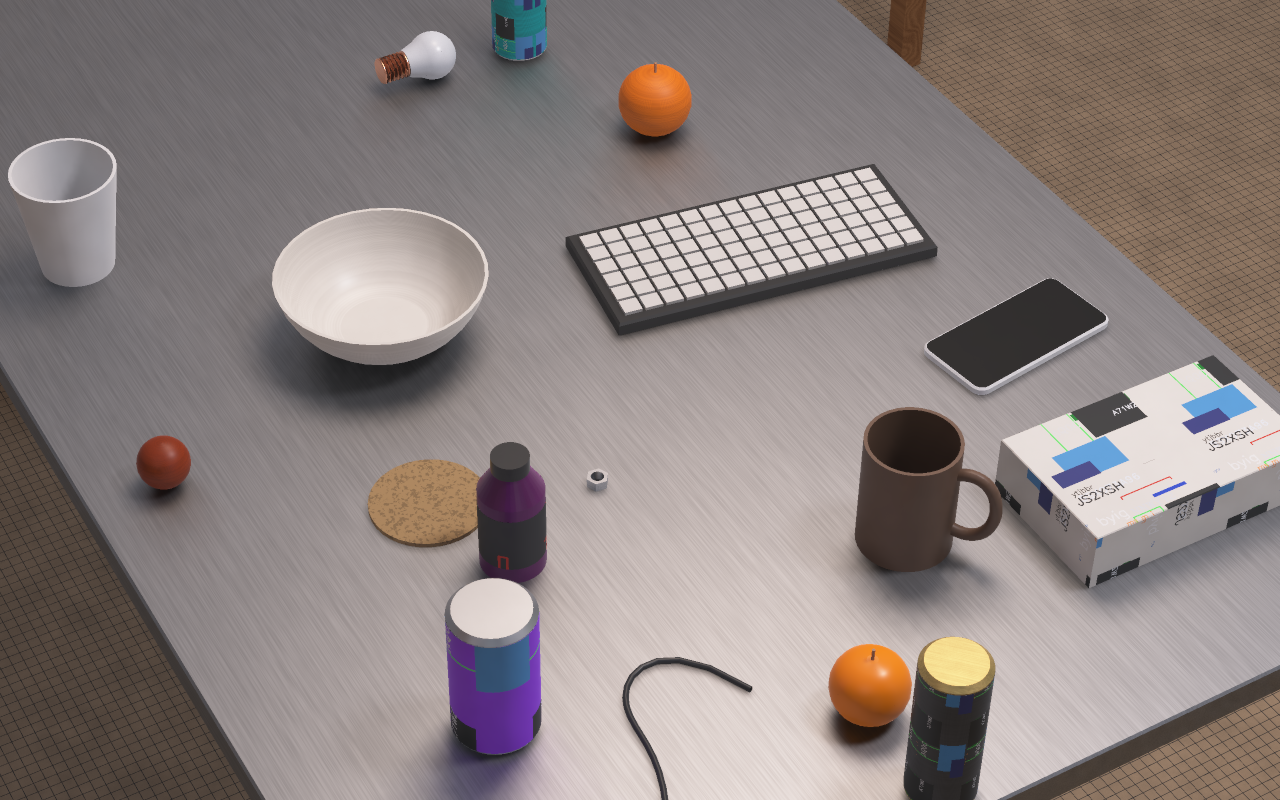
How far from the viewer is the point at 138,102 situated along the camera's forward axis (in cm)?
249.1

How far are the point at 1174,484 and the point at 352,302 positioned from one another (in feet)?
2.344

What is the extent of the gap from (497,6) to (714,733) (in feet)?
2.866

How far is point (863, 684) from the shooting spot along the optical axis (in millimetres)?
1891

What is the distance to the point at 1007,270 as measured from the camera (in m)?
2.319

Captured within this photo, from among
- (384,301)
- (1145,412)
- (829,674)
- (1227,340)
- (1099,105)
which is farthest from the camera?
(1099,105)

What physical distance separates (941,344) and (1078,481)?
0.235m

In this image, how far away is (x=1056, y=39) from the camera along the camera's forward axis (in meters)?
4.183

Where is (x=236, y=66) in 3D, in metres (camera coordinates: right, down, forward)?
(-0.388, -0.320, 2.536)

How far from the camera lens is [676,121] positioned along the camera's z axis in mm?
2431

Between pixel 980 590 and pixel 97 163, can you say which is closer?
pixel 980 590

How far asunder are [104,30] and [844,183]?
75.3 centimetres

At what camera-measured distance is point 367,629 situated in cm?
199.3

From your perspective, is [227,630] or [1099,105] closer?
[227,630]

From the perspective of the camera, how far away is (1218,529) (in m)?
2.076

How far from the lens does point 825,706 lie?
1.941m

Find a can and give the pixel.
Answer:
(494, 665)

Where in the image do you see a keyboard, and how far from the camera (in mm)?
[748, 248], 2312 mm

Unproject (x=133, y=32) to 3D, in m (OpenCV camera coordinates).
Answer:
(-0.494, -0.359, 2.577)
